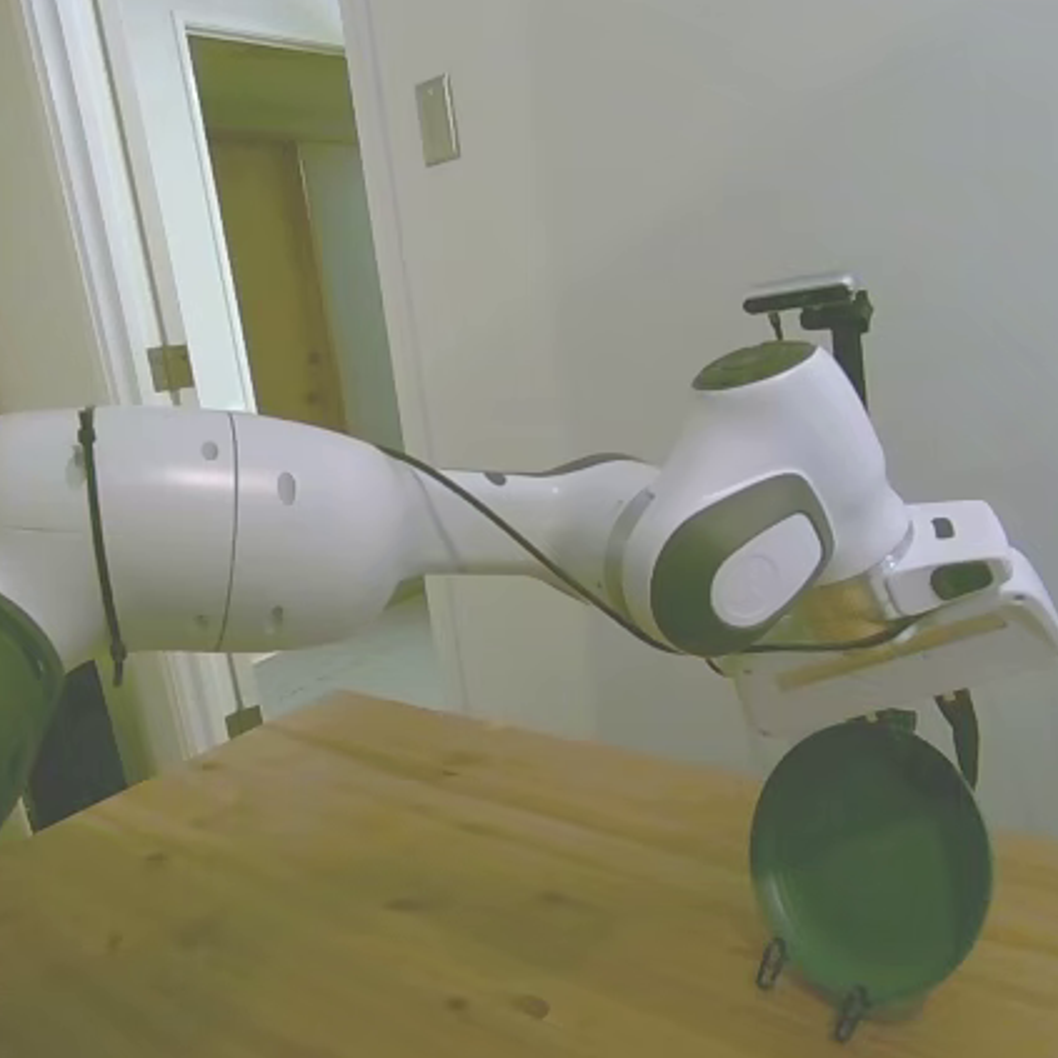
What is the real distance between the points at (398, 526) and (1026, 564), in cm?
36.8
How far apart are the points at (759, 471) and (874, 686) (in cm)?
19.5
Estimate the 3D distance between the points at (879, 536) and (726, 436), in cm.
11.1
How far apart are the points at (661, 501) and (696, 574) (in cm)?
4.6
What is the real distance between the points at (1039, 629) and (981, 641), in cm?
3.1
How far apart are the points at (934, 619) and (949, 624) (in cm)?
1.2
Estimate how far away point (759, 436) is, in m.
0.51
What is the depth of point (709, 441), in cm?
51.7
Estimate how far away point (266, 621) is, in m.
0.42
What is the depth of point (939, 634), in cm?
59.5
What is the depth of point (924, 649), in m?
0.60
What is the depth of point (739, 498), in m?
0.51
